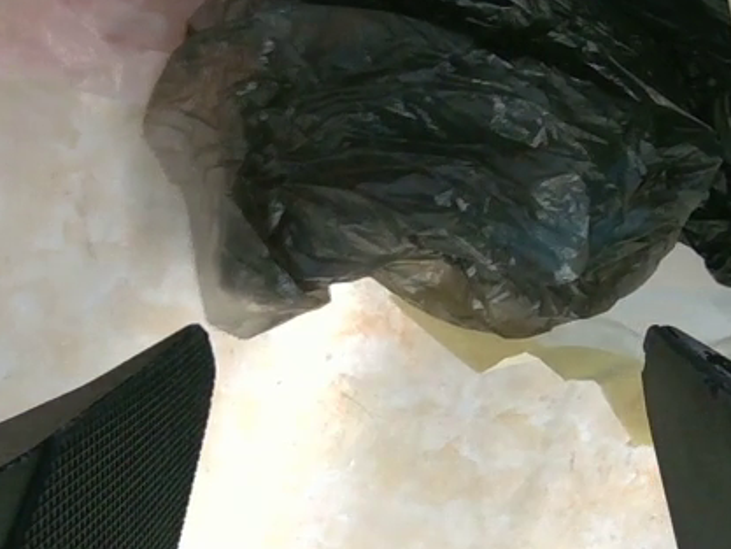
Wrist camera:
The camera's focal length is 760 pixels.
The dark crinkly trash bag at (446, 162) is at a depth of 19.6 cm.
Comparing the spot at pixel (181, 241) and the spot at pixel (468, 307), the more distant object is the spot at pixel (181, 241).
Comparing the spot at pixel (342, 520) and the spot at pixel (265, 199), the smaller distance from the camera belongs to the spot at pixel (265, 199).
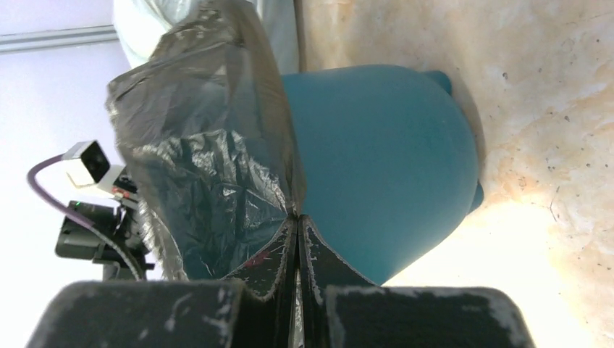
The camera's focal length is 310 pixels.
The spot at pixel (160, 184) is at a depth of 15.3 cm.
Comparing the spot at pixel (35, 66) and the trash bag at (210, 145), the more distant object is the spot at pixel (35, 66).
Comparing the spot at pixel (270, 112) and the trash bin at (376, 167), the smaller distance from the camera belongs to the spot at pixel (270, 112).
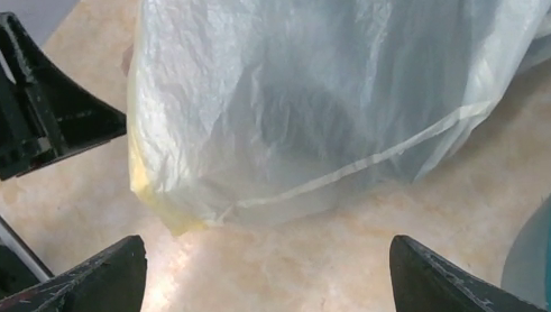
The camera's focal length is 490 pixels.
The pale bag at (342, 52) is at a depth of 30.8 cm.
Comparing the spot at pixel (498, 183) and the spot at pixel (255, 79), the more distant object is the spot at pixel (498, 183).
Comparing the spot at pixel (51, 14) and the spot at pixel (74, 202), the smaller distance from the camera belongs to the spot at pixel (74, 202).
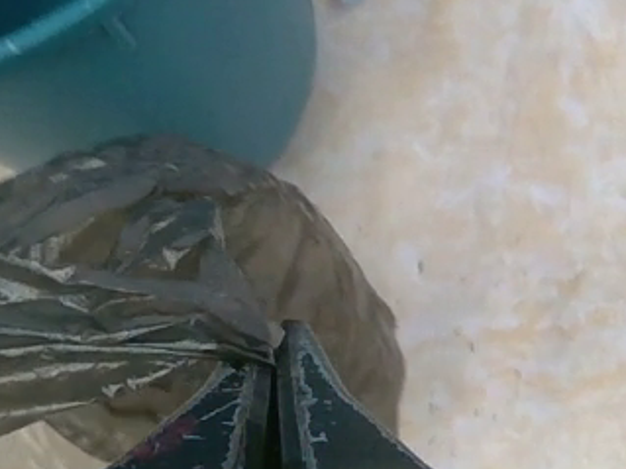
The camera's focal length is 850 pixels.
The spot at pixel (120, 71) is at a depth of 32.5 cm.
Comparing the spot at pixel (450, 112) and the spot at pixel (401, 460), the more distant object is the spot at pixel (450, 112).
Comparing the spot at pixel (301, 42) and the spot at pixel (344, 26), the smaller distance from the camera belongs to the spot at pixel (301, 42).
